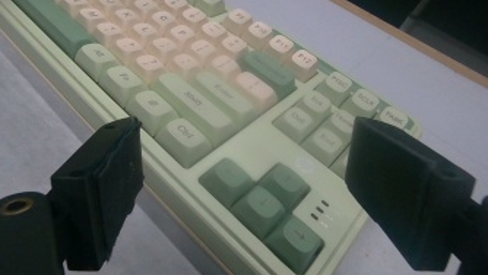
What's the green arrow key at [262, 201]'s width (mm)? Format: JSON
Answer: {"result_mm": 17}
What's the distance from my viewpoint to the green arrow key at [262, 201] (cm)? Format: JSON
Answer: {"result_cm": 13.2}
